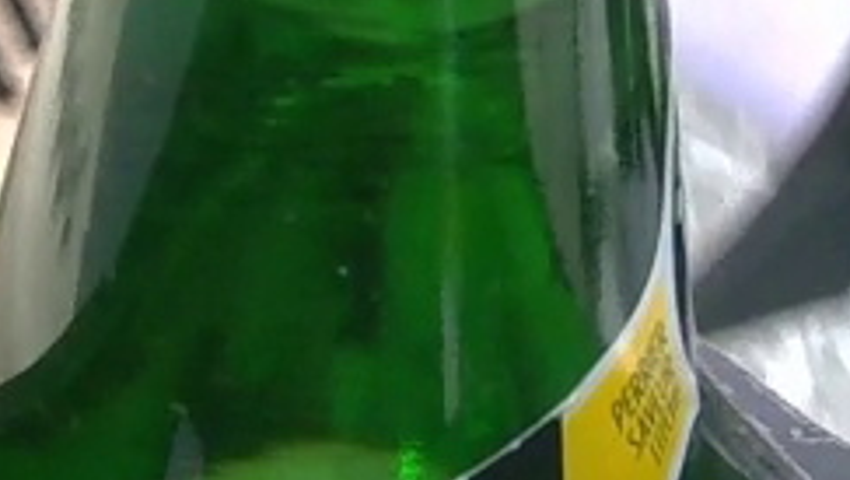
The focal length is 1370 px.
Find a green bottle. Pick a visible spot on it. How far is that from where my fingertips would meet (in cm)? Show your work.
Where the fingertips would meet: at (329, 347), depth ≈ 14.9 cm
Green bottle: at (320, 208), depth ≈ 7.6 cm
Forward = object depth - fingertip depth = 7.6 - 14.9 = -7.3 cm
Right of the fingertips ≈ 0.2 cm
Down from the fingertips ≈ -1.6 cm
Distance = sqrt(forward^2 + right^2 + down^2) = sqrt((-7.3)^2 + 0.2^2 + (-1.6)^2) = 7.5 cm
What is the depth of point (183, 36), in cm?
7.5
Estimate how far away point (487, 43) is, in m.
0.074
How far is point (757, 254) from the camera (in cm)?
33.1
